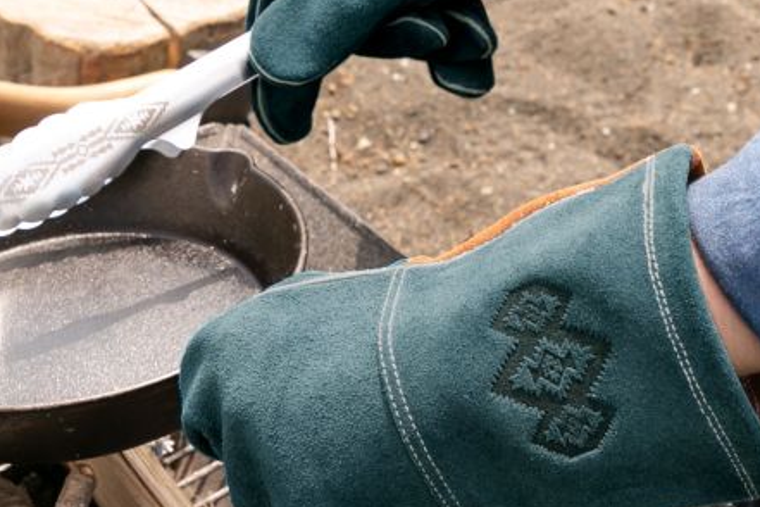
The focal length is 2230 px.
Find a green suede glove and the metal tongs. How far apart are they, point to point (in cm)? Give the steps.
Green suede glove: pixel (481, 400), depth ≈ 91.6 cm
Metal tongs: pixel (95, 143), depth ≈ 110.1 cm
Gap across the image ≈ 20.6 cm
Depth gap = 110.1 - 91.6 = 18.5 cm
Total distance = √(gap across the image² + depth gap²) = √(20.6² + 18.5²) = 27.7 cm
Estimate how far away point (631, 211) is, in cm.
92.3
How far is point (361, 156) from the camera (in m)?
1.723
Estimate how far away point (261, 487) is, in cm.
96.1
